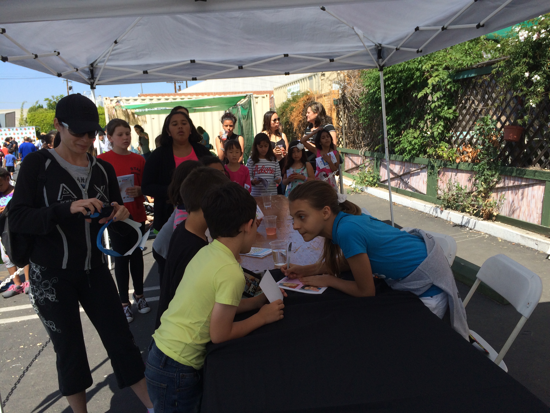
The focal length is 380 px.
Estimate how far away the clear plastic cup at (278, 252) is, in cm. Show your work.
Endpoints: (278, 240), (278, 267)
Real span: about 17.5 cm
Span in the image = 267 - 240 = 27 px
Distance = focal length * real span / span in the image = 380 * 17.5 / 27 = 246.3 cm
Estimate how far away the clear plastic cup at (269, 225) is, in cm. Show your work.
Endpoints: (269, 215), (269, 235)
Real span: about 15.4 cm
Span in the image = 235 - 215 = 20 px
Distance = focal length * real span / span in the image = 380 * 15.4 / 20 = 292.6 cm
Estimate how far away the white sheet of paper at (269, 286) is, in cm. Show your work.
Endpoints: (265, 272), (282, 300)
Real span: about 14.4 cm
Span in the image = sqrt((282 - 265)^2 + (300 - 272)^2) = 33 px
Distance = focal length * real span / span in the image = 380 * 14.4 / 33 = 165.8 cm
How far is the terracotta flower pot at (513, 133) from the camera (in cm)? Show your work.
Endpoints: (503, 129), (524, 129)
Real span: about 28.1 cm
Span in the image = 524 - 503 = 21 px
Distance = focal length * real span / span in the image = 380 * 28.1 / 21 = 508.5 cm
